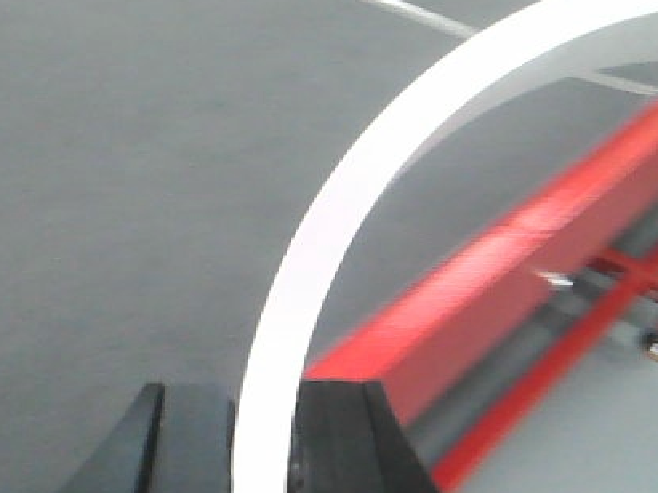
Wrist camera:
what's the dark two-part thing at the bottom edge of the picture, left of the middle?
the gripper's jaws

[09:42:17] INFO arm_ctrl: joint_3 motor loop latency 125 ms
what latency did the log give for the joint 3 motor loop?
125 ms

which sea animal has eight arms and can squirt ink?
an octopus

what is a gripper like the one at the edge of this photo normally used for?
it's used to grab and hold things so they can be picked up or moved.

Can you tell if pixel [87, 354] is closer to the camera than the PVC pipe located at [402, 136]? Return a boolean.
false

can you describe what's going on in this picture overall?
a long white curved strip or tube sweeps up from the dark gripper jaws at the bottom to the top right, over a plain grey floor. a thick red beam runs diagonally on the right, with a thinner red bar and a grey surface next to it. the whole shot is pretty blurry.

